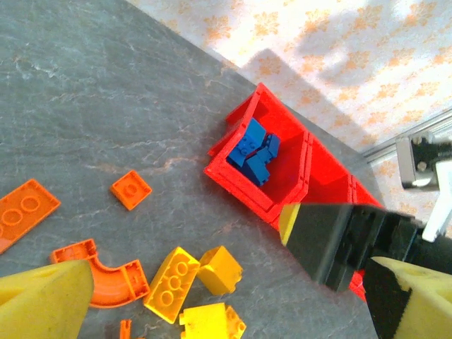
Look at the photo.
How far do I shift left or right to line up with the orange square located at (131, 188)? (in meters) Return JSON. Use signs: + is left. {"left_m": 0.101}
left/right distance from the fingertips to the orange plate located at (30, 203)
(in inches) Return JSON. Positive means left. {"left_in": 6.4}
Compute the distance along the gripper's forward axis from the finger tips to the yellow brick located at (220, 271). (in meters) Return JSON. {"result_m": 0.148}
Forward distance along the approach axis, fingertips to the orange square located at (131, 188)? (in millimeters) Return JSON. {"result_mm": 186}
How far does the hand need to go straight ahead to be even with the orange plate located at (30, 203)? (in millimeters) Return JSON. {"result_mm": 123}
